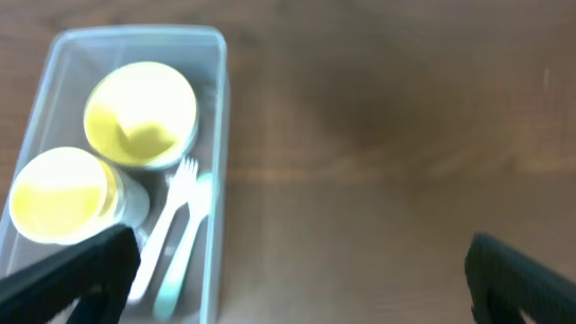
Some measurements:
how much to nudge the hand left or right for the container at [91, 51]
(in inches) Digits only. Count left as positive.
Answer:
9.0
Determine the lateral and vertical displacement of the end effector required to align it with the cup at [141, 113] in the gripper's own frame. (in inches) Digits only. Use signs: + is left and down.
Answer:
7.5, 3.2
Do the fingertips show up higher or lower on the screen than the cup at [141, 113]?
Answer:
Lower.
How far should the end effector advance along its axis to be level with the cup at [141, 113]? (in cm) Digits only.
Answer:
31.3
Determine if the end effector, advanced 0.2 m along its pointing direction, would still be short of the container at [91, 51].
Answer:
Yes.
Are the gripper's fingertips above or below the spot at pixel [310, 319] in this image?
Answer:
Above.
